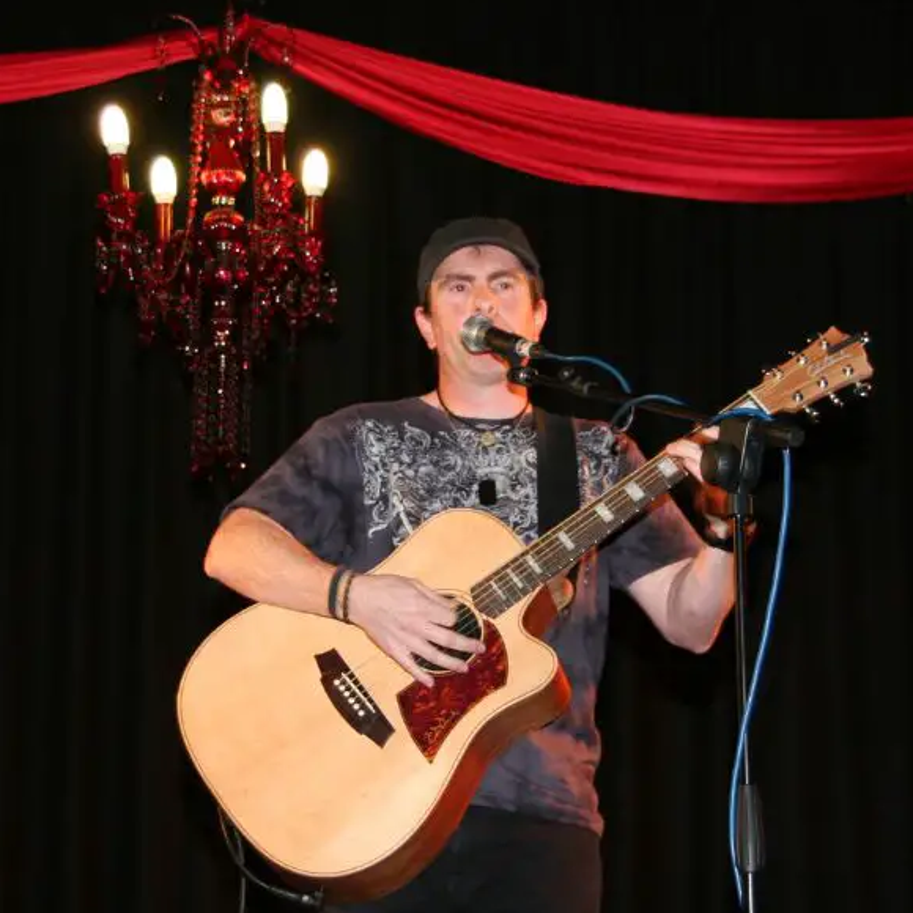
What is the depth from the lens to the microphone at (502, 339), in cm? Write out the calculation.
Edge pixels: (465, 319), (540, 356)
True span across the view ≈ 13.0 cm
Span in pixels = √((540 - 465)² + (356 - 319)²) = 84 px
Focal length ≈ 1700 px
Depth = focal length · true span / span in pixels = 1700 · 13.0 / 84 = 263.1 cm
